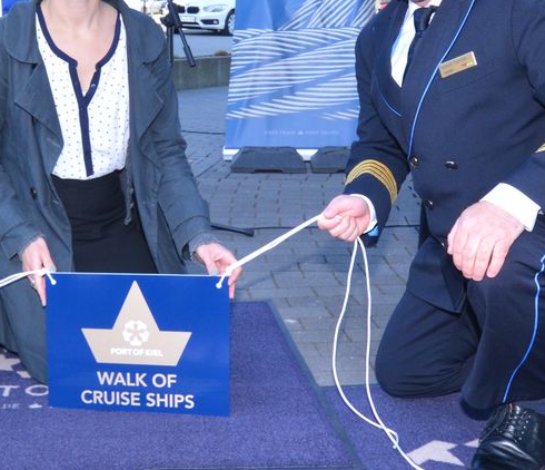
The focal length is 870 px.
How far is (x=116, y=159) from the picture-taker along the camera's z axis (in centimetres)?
291

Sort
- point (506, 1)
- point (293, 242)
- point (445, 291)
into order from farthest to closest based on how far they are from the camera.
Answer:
point (293, 242) → point (445, 291) → point (506, 1)

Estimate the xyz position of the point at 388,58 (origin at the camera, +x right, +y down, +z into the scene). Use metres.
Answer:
(0.35, -0.54, 2.65)

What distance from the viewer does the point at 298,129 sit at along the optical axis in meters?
6.78

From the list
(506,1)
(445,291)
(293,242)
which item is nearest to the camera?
(506,1)

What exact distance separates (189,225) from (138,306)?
1.47 ft

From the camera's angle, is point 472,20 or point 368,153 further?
point 368,153

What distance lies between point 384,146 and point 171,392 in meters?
1.02

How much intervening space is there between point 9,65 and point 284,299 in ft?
5.47

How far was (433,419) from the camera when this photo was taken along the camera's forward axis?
2736mm

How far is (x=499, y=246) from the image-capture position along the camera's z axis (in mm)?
2036

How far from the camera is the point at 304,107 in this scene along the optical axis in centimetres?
672

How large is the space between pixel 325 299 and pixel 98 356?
59.1 inches

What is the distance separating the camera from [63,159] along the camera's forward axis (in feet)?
9.30

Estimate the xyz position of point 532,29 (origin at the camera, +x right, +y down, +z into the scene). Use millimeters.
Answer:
(664, -527, 2257)

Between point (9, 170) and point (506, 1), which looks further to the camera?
point (9, 170)

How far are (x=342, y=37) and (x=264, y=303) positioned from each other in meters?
3.29

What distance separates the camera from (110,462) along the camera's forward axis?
2399mm

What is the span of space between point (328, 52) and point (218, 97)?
18.9 ft

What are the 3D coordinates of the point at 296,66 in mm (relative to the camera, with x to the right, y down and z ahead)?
(179, -1275, 6575)

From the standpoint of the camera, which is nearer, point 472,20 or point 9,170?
point 472,20

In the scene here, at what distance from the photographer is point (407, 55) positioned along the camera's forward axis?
8.42 feet

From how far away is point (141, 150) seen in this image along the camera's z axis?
289 centimetres
